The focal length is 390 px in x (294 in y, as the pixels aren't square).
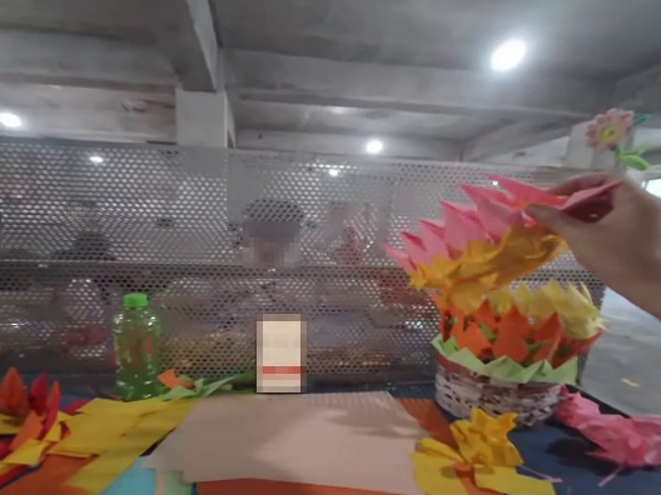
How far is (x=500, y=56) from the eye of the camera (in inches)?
163.77

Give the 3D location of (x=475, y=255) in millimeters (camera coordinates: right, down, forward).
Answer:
(134, 13, 378)

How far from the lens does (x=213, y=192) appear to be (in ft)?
14.868

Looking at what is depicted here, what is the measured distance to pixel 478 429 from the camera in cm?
45.9

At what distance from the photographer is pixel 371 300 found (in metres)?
1.550

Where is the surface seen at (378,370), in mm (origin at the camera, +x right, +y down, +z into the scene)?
(88, 306, 707)

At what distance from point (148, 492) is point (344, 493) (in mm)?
192

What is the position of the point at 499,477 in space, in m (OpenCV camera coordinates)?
(0.185, 0.335, 0.406)

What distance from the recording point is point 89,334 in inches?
28.32

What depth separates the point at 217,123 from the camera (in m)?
4.241

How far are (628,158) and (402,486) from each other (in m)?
0.732

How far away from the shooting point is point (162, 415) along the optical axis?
19.30 inches

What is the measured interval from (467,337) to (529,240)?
208mm

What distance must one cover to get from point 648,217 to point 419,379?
0.523 meters

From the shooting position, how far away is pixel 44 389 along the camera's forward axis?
1.550ft

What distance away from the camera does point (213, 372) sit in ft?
2.055
